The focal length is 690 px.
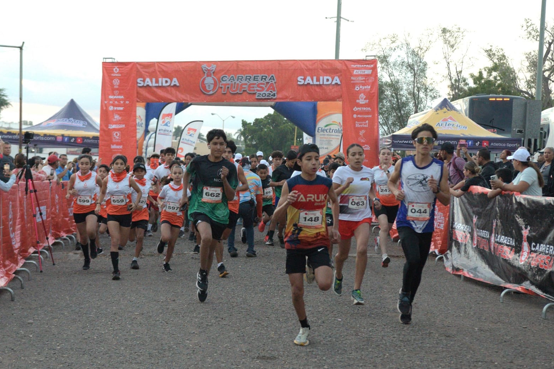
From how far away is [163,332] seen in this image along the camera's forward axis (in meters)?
6.46

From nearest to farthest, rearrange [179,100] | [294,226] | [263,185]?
1. [294,226]
2. [263,185]
3. [179,100]

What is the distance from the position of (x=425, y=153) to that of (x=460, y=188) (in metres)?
4.02

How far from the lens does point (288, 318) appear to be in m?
7.20

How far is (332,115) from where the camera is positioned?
79.1 ft

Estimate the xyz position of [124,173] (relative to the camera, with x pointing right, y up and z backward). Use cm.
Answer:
(-249, 18, -1116)

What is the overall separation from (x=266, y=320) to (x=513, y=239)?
3875 millimetres

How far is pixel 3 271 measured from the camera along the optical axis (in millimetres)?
9015

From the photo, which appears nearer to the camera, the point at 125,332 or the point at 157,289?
the point at 125,332

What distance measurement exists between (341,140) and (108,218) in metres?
13.4

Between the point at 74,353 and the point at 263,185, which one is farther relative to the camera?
the point at 263,185

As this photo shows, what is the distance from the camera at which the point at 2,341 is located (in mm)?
6064

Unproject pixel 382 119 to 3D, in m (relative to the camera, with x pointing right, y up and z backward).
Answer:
(7.91, 4.89, -52.45)

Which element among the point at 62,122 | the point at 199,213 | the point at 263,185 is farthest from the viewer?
the point at 62,122

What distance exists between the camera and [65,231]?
1543cm

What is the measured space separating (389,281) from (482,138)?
12931mm

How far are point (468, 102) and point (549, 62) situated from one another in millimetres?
23127

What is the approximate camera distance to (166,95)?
67.3 ft

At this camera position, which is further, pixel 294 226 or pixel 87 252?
pixel 87 252

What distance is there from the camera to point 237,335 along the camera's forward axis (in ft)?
20.9

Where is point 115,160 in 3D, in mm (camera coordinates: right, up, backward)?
(-2632, 385, -11106)

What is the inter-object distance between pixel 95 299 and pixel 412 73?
45708mm

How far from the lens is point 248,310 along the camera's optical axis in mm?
7604
